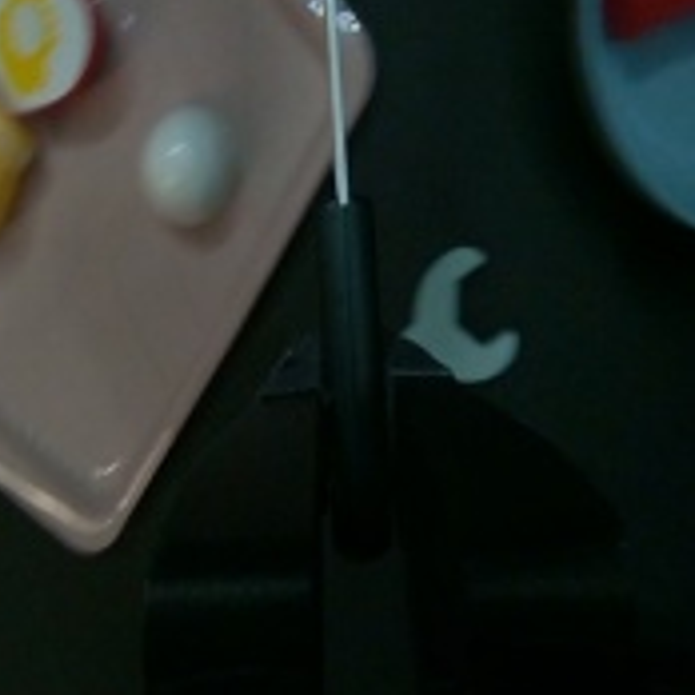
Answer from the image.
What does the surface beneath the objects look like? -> Dark, nearly black, and plain
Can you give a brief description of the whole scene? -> In dim light, a black gripper holds a tool with a black handle and a thin metal shaft. On the left is a pink tray with a white egg-shaped object and some yellow, white and red items, partly cut off. A grey open-ended wrench head shows beside the gripper, and part of a blue bowl with something red in it is at the top right.
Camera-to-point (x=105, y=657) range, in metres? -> 0.371 m.
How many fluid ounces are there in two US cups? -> Two US cups equal 16 US fluid ounces.
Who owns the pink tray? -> Can't tell from the photo
